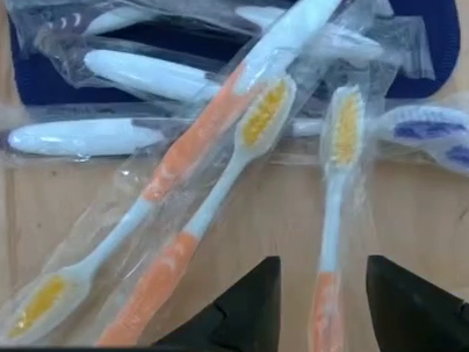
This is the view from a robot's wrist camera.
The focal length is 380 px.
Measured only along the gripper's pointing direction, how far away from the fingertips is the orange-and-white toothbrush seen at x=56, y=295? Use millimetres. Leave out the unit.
20

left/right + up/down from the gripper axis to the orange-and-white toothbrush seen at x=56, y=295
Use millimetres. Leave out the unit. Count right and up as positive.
(-95, -23)

